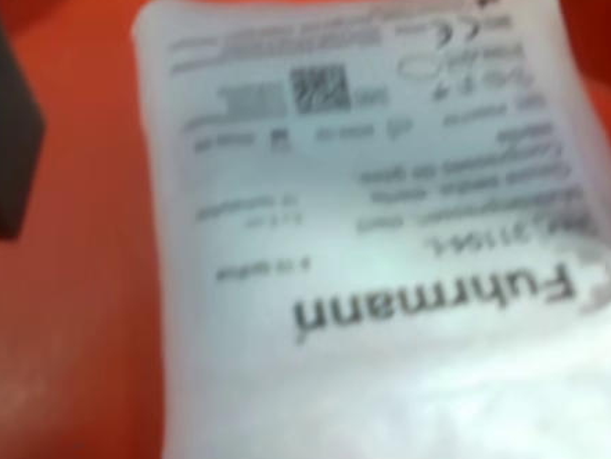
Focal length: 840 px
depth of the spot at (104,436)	5.0 inches
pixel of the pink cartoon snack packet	Can't see any pink cartoon snack packet
